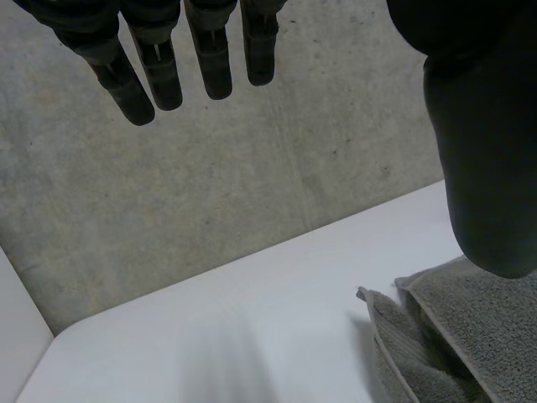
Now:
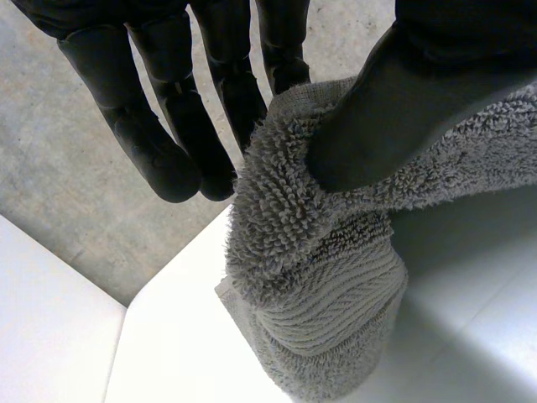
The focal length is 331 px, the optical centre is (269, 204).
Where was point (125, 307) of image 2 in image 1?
[53, 335]
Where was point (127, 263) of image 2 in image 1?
[76, 292]
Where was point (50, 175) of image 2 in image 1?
[44, 185]
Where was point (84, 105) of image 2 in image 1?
[106, 138]
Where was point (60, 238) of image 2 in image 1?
[23, 246]
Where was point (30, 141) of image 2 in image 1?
[40, 149]
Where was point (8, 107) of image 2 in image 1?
[37, 113]
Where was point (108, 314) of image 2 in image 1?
[32, 341]
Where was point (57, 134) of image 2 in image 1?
[69, 153]
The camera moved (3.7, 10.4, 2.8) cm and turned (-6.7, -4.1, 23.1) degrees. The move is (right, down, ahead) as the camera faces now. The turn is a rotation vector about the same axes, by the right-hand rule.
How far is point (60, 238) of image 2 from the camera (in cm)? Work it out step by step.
Same point in image 1: (23, 246)
Lens distortion: small
Without the rotation = (23, 246) rotated by (6.7, 4.1, -23.1) degrees = (88, 289)
Parallax in y = 289 - 238 = 51 px
Pixels from centre = 289 - 204 = 85 px
Depth = (focal length × move down - pixels from centre × move ahead) / parallax = (331 × 10.4 - 85 × 2.8) / 51 = (3442.4 - 238) / 51 = 3204.4 / 51 = 62.8 cm
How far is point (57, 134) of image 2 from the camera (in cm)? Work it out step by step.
Same point in image 1: (69, 153)
Lens distortion: small
Without the rotation = (69, 153) rotated by (6.7, 4.1, -23.1) degrees = (86, 193)
Parallax in y = 193 - 134 = 59 px
Pixels from centre = 193 - 204 = -11 px
Depth = (focal length × move down - pixels from centre × move ahead) / parallax = (331 × 10.4 - (-11) × 2.8) / 59 = (3442.4 - (-30.8)) / 59 = 3473.2 / 59 = 58.9 cm
